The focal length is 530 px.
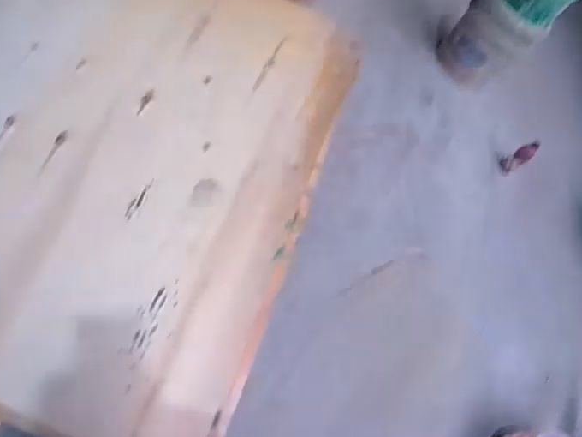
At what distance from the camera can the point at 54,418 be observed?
2.687ft

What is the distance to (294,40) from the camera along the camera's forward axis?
129.8 cm

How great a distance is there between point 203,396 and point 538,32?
67.41 inches

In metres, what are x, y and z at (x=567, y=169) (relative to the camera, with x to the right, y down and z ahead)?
(1.256, -0.267, 2.163)

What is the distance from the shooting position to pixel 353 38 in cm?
140.4

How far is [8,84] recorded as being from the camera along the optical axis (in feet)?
3.44

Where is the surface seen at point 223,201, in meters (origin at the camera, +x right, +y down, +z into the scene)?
(-0.137, -0.036, 1.071)

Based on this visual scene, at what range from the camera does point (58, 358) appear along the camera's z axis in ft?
2.82

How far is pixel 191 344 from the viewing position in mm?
944

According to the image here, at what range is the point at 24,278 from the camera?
897 mm

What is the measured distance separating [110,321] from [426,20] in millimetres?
1916

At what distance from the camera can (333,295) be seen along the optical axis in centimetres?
154.8

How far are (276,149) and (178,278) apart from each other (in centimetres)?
37.2

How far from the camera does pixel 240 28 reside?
1.25 m

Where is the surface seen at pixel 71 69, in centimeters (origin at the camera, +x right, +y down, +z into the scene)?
(-49.1, -35.7, 109.9)
